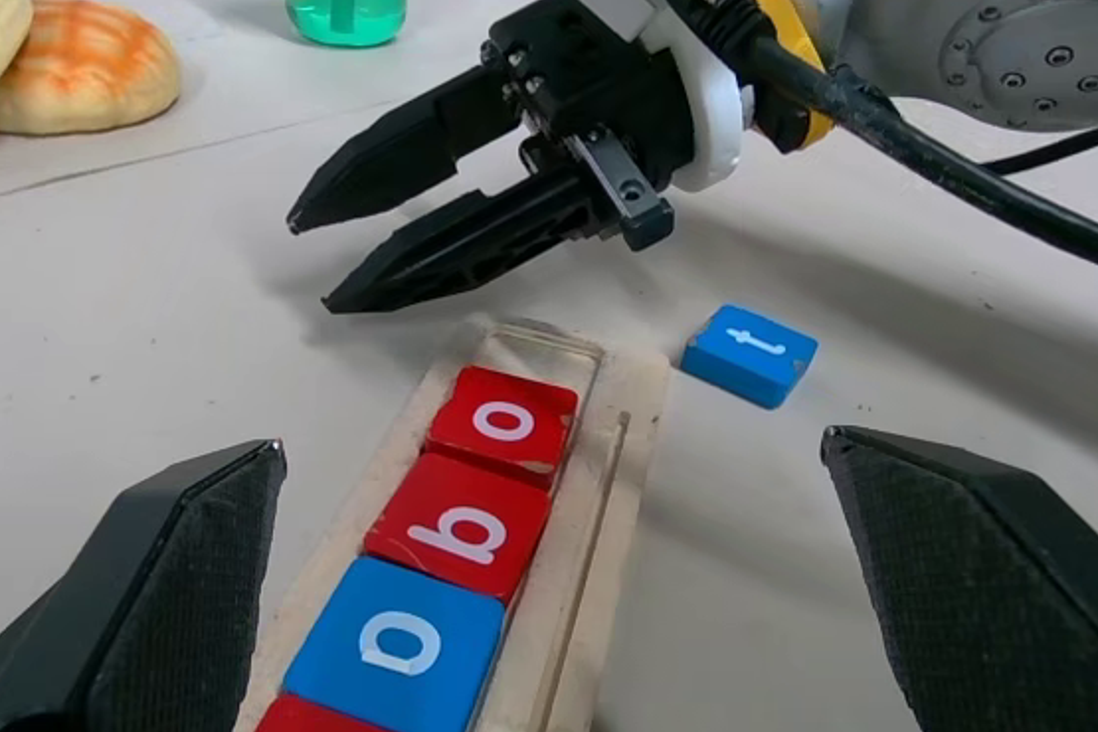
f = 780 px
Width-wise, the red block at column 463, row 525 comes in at 3 cm.
